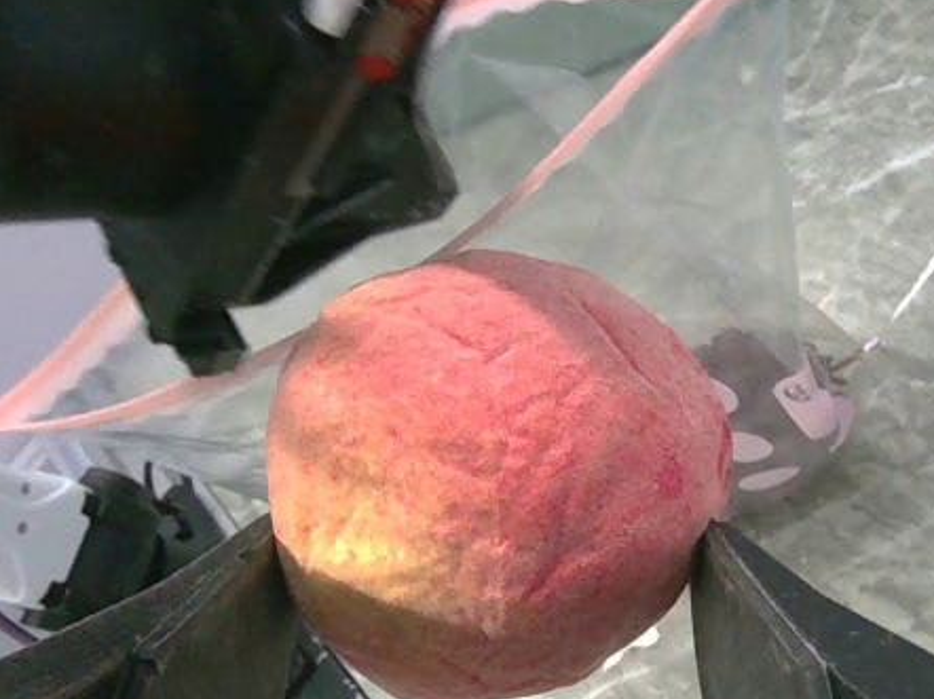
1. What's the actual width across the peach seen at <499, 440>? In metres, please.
0.068 metres.
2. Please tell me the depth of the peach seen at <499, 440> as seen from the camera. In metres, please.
0.119 metres.
